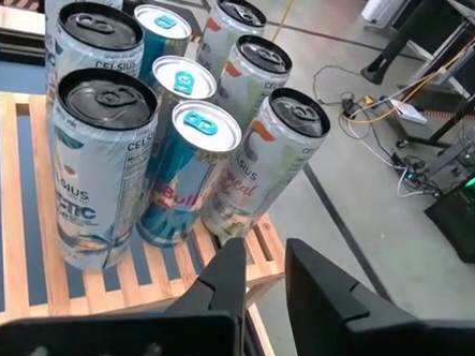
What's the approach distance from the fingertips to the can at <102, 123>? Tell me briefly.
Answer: 3.4 in in the pointing direction.
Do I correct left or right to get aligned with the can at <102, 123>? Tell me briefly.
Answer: The can at <102, 123>? left.
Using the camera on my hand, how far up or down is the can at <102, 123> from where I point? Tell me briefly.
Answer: 1.1 in up in the tool frame.
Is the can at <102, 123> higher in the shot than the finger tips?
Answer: Yes.
